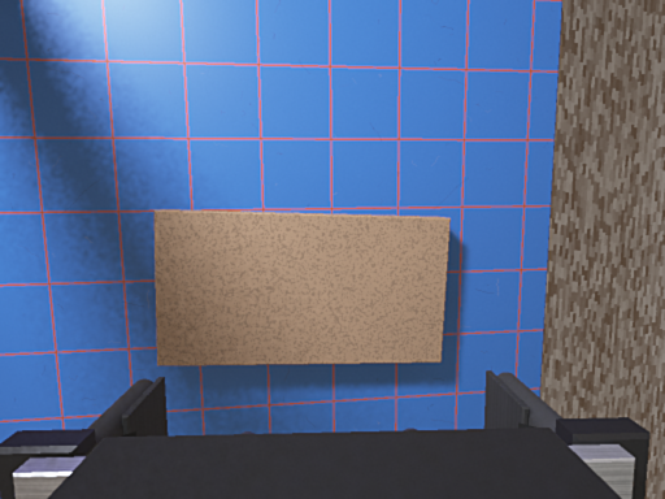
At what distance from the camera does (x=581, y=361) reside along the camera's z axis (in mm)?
1080

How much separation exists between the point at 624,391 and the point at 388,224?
119.9 cm

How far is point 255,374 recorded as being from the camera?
29.3 centimetres

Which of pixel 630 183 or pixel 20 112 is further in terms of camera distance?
pixel 630 183

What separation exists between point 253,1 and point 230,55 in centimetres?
3.7

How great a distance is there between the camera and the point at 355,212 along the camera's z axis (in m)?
0.286

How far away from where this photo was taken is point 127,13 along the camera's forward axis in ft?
0.839

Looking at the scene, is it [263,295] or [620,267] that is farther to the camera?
[620,267]

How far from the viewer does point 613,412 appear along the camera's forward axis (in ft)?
3.642

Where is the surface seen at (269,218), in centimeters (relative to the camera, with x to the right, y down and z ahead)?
(-4.0, -1.9, 25.7)

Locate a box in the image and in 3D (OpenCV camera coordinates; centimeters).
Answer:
(299, 287), at (-2.1, 2.5, 26.4)

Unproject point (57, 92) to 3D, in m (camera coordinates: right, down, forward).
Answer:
(-0.173, -0.099, 0.257)

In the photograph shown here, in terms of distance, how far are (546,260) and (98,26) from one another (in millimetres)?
344

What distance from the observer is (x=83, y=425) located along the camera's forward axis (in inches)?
11.21

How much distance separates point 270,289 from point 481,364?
17.2cm

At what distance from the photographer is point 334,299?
267mm

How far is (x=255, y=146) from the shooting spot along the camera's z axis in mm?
273
